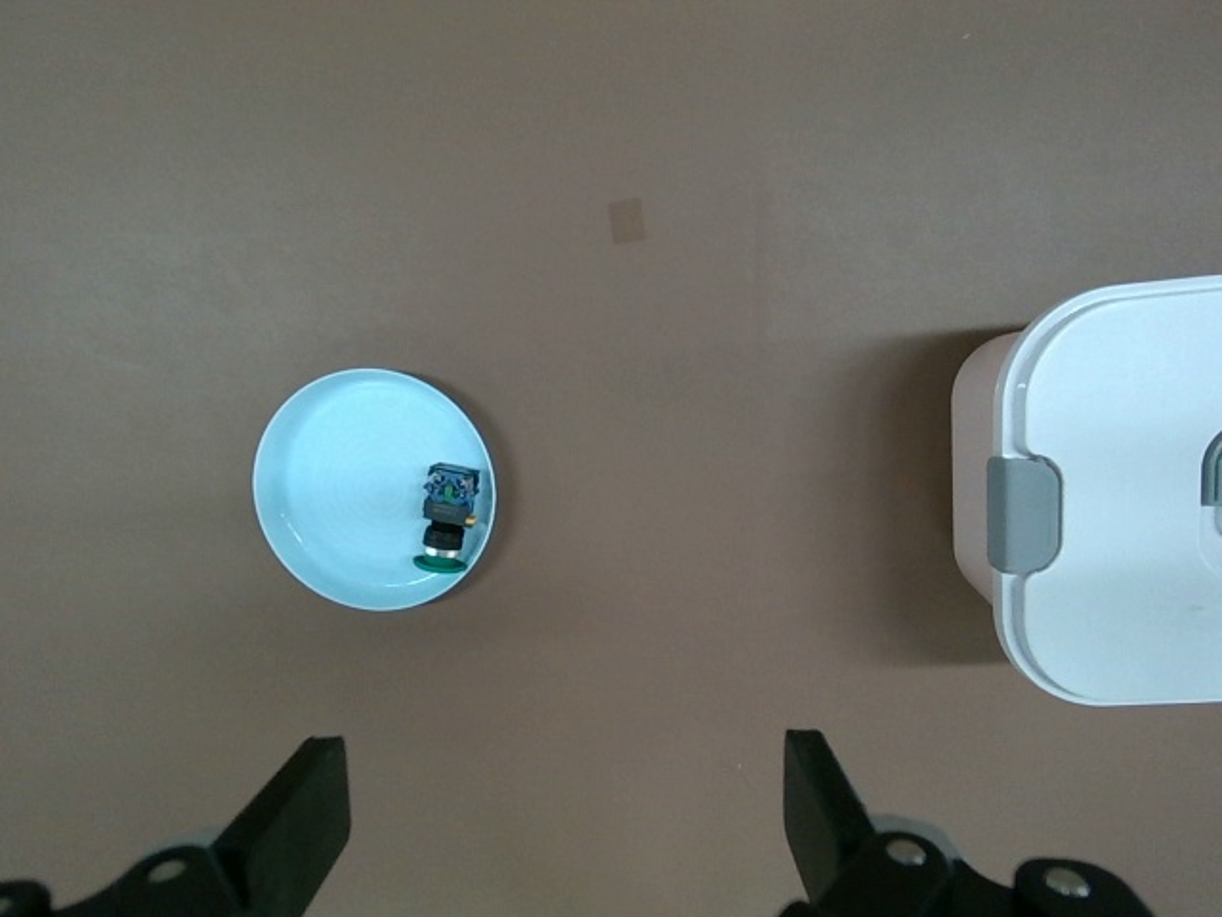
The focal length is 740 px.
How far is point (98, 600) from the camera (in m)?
0.59
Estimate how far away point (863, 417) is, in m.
0.55
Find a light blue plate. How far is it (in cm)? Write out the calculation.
Position in the image: (350, 447)
Opposite edges: (291, 572), (457, 406)
Apparent size = √((457 - 291)² + (572 - 406)²) = 235 px
Real size ≈ 18.1 cm
Distance = focal length · real size / apparent size = 740 · 18.1 / 235 = 57.0 cm
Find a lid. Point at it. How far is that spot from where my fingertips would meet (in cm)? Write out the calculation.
Where the fingertips would meet: pixel (570, 747), depth ≈ 16.4 cm
Lid: pixel (1104, 514), depth ≈ 39.8 cm
Forward = object depth - fingertip depth = 39.8 - 16.4 = 23.4 cm
Right of the fingertips ≈ 27.5 cm
Down from the fingertips ≈ -3.6 cm
Distance = √(forward² + right² + down²) = √(23.4² + 27.5² + (-3.6)²) = 36.3 cm
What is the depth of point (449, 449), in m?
0.56
